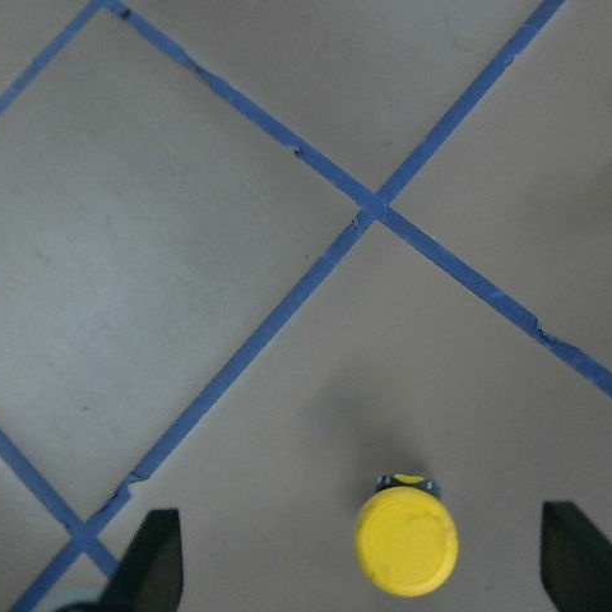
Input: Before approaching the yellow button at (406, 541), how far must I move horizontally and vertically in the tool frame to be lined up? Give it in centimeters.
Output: 2.7 centimeters to the right, 5.1 centimeters down
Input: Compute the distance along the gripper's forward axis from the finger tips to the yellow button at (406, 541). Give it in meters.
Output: 0.084 meters
